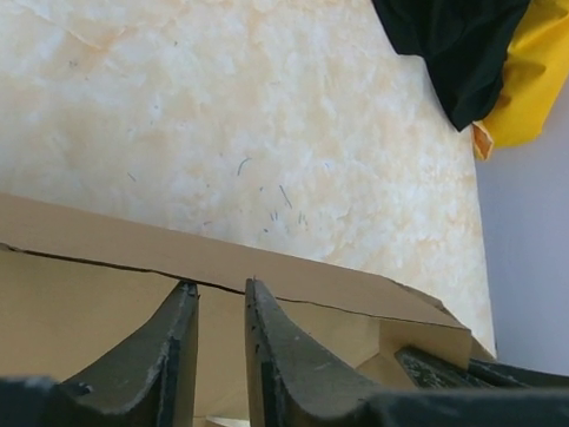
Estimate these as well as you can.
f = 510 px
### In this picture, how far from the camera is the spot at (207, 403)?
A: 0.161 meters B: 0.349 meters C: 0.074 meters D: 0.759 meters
B: 0.349 meters

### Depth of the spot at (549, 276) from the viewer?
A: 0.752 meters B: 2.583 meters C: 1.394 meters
A: 0.752 meters

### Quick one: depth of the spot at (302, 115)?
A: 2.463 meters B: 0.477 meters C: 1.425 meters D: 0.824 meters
B: 0.477 meters

